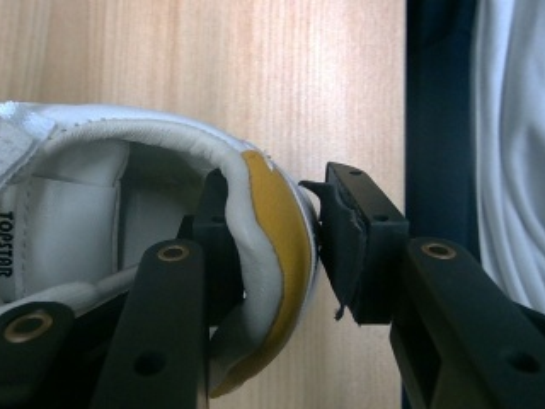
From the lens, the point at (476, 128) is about 18 cm away.
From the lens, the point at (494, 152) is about 18 cm away.
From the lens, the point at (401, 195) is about 14 cm away.
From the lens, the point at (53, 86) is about 13 cm away.
